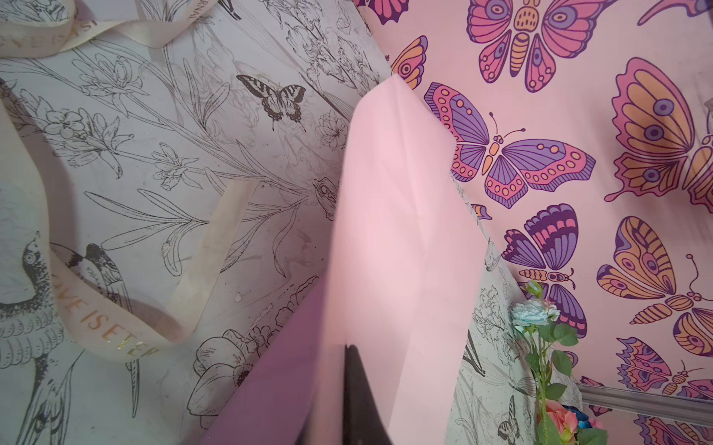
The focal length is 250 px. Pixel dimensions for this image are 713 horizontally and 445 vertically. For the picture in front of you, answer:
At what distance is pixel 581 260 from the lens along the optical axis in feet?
1.79

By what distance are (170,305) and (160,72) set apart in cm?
19.4

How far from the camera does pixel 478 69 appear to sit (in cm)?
46.5

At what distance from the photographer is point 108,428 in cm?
15.3

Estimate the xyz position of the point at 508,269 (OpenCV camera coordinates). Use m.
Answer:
(0.398, 0.118, 0.599)

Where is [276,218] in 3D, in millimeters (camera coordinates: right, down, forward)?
(-69, 2, 261)

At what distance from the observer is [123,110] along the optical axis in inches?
7.99

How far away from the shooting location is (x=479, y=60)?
0.46 metres

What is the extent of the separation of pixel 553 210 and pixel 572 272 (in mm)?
161

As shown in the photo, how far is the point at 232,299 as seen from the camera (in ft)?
0.71

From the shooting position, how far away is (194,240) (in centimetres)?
20.9

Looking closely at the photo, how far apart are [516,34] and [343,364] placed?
1.817 feet

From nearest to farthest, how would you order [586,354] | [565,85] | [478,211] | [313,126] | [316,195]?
[316,195]
[313,126]
[565,85]
[478,211]
[586,354]

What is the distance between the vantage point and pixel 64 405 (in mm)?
145

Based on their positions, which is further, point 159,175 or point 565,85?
point 565,85

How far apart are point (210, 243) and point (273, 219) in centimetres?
6.3

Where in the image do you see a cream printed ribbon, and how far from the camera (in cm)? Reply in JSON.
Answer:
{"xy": [96, 327], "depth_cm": 15.2}

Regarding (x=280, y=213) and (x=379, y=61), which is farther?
(x=379, y=61)
